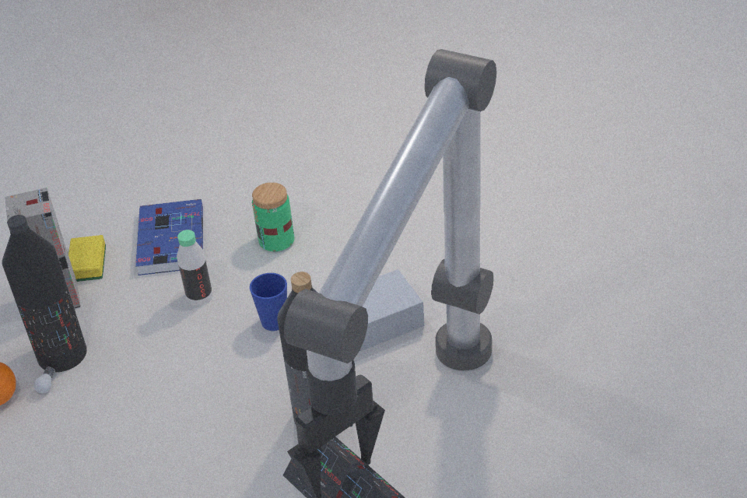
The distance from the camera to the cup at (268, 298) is 208 centimeters.
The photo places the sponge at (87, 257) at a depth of 228 centimeters.
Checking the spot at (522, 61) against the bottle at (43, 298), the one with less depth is the bottle at (43, 298).
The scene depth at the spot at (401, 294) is 211 centimeters.
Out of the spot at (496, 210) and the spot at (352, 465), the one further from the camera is the spot at (496, 210).
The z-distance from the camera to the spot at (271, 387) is 205 centimeters.
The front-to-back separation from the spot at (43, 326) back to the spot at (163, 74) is 76 centimeters.
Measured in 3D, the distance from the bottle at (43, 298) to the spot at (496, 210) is 88 centimeters.
